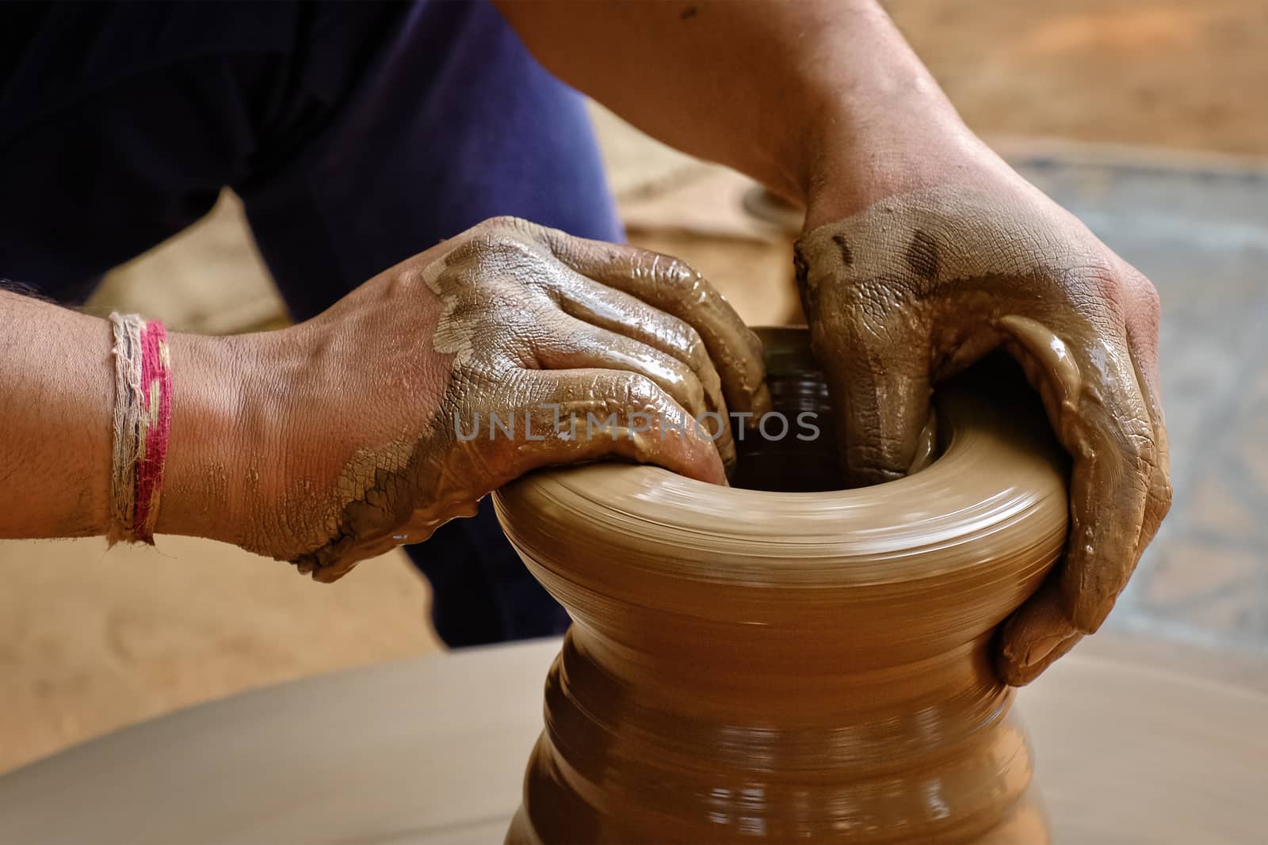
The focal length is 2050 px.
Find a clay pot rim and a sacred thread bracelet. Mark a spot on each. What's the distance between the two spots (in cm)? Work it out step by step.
Clay pot rim: pixel (815, 531), depth ≈ 52.2 cm
Sacred thread bracelet: pixel (139, 427), depth ≈ 59.2 cm
Gap in the image plane ≈ 19.0 cm
Depth gap = 59.2 - 52.2 = 7.0 cm
Total distance = √(gap in the image plane² + depth gap²) = √(19.0² + 7.0²) = 20.2 cm
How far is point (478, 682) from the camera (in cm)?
70.3
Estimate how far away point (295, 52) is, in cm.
83.0
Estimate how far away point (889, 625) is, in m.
0.53
